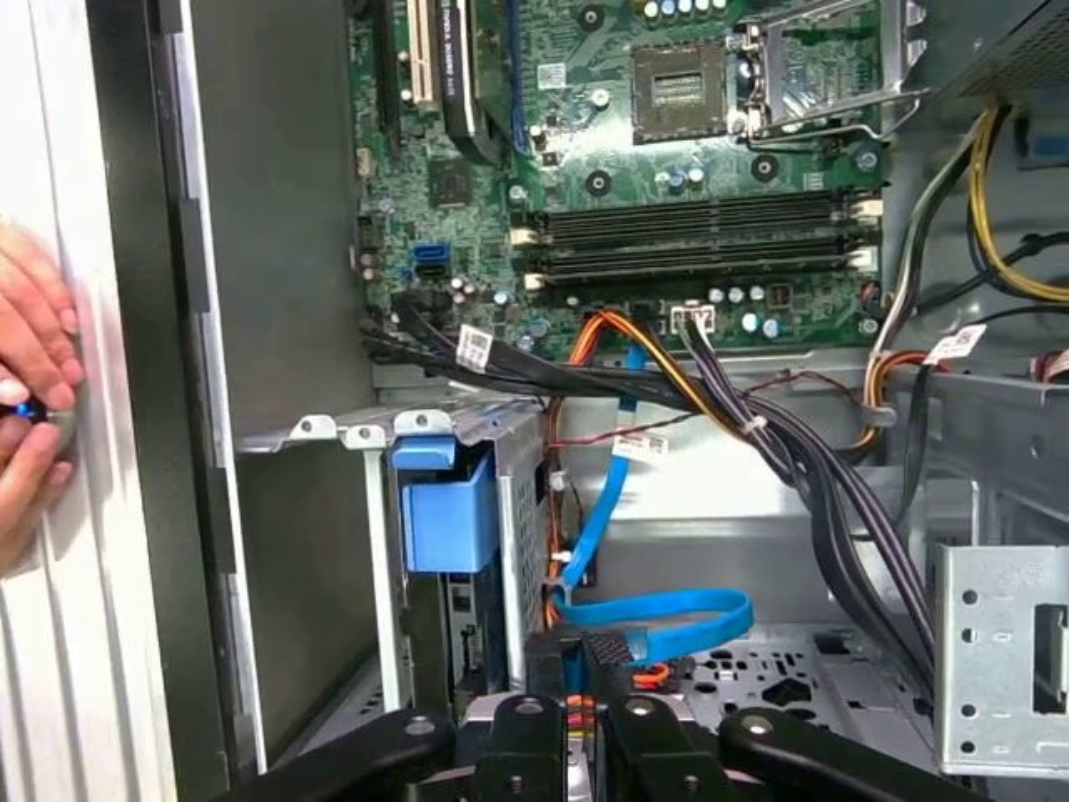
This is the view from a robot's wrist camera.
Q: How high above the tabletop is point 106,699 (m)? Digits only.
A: 0.000
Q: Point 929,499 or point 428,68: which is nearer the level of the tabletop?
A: point 428,68
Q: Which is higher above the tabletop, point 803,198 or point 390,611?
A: point 390,611
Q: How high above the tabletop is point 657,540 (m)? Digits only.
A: 0.000
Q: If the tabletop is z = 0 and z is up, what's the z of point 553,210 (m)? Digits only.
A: 0.018
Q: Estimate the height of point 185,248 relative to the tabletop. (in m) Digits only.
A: 0.171
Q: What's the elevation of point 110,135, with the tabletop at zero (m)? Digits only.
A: 0.177
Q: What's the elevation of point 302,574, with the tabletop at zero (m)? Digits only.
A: 0.102
